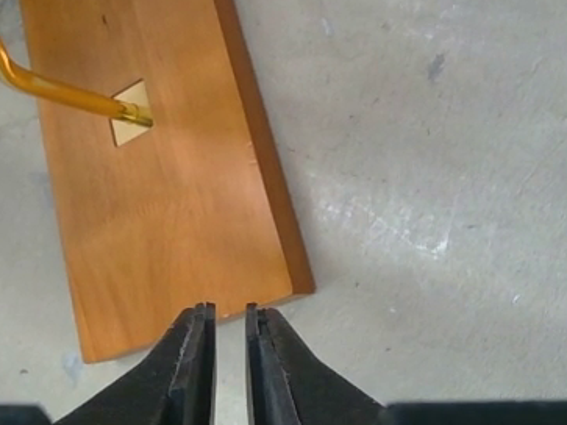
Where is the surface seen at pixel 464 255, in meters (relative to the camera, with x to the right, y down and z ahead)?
(0.066, 0.015, 0.256)

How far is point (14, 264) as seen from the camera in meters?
0.381

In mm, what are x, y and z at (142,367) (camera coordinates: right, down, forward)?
(-22, 24, 105)

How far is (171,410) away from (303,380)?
0.021m

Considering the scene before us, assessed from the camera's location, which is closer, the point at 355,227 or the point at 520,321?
the point at 520,321

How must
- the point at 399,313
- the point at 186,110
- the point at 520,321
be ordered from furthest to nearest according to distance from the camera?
1. the point at 186,110
2. the point at 399,313
3. the point at 520,321

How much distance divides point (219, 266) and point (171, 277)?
0.026 meters

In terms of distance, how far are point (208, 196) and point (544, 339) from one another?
14.1 cm

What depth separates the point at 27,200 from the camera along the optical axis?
380 millimetres

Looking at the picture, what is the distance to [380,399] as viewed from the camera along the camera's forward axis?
0.268m

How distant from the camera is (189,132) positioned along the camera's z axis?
0.299 meters

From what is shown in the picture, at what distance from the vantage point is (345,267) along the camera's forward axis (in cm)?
27.9

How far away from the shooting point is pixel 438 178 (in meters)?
0.262

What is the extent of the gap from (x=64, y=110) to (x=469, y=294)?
0.216 metres

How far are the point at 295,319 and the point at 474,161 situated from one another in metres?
0.097

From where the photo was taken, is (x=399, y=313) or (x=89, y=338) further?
(x=89, y=338)

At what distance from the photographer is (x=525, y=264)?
0.245 metres

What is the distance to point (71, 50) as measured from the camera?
0.342 m

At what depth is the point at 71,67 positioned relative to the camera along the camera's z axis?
13.42 inches

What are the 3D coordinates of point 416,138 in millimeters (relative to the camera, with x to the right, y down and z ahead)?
(51, -29, 268)

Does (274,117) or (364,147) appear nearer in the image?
(364,147)

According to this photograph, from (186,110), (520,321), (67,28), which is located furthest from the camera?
(67,28)

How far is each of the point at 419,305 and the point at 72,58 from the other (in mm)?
211
